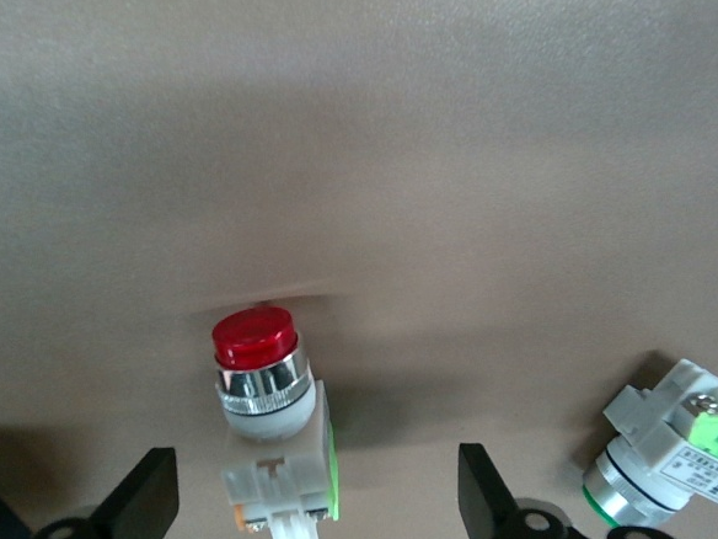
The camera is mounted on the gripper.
> Guess how far the spot at (53, 359) is from the lens. No need to be exact.
0.15 meters
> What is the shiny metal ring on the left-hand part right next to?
It is right below a red cap and above a white body.
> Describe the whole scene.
Two push-button switches with white bodies and shiny metal collars lie on a plain brownish-grey surface. One has a red cap and lies left of centre, while the other has a green edge and is partly cut off at the right. Black gripper fingers show along the bottom of the photo, and most of the surface is empty.
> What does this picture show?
It shows two push-button switches, one with a red cap and one with a green edge, on a plain brownish-grey surface near a black gripper.
